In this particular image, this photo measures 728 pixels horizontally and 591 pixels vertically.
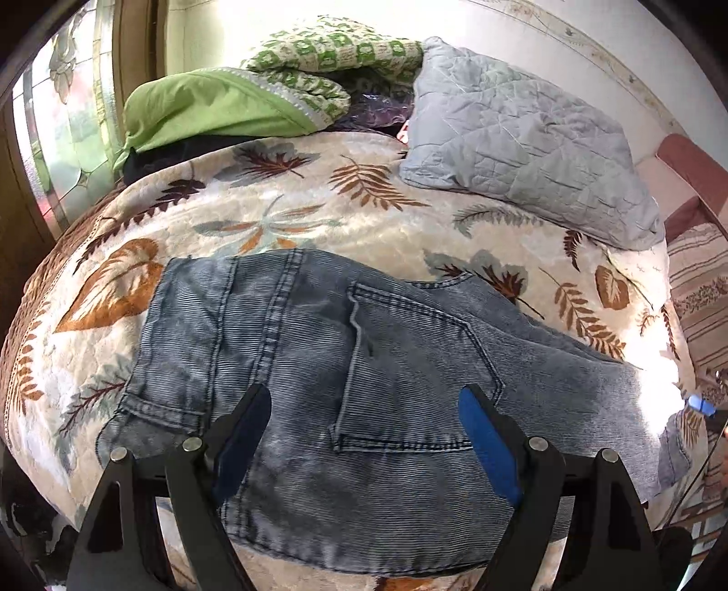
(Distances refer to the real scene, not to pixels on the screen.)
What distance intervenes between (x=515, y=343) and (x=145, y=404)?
0.295 m

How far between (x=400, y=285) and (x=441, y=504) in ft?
0.518

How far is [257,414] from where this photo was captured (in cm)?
9.2

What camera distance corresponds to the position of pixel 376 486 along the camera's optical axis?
0.427 ft

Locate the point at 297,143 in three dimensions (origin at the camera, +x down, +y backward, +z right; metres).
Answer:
(-0.303, -0.424, -0.116)

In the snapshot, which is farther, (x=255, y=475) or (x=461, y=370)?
(x=461, y=370)

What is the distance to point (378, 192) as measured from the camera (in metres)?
0.377

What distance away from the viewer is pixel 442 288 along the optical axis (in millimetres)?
245

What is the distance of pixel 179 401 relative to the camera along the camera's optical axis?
130 mm

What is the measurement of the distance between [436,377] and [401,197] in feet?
0.940

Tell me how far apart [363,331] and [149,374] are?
0.145 meters

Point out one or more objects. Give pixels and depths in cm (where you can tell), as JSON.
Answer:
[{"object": "grey quilted pillow", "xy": [523, 150], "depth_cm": 35.7}, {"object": "stained-glass window", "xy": [59, 137]}, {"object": "leaf-patterned bedspread", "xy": [319, 214], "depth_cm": 31.8}, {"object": "striped cover", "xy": [701, 291]}]

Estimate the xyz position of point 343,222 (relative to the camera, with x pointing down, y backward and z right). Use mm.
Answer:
(-105, -314, -22)

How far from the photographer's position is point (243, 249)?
26.8 cm

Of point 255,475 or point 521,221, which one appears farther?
point 521,221

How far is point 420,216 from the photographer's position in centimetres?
35.6

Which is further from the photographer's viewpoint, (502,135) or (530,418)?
(502,135)

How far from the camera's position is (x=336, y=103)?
0.419m
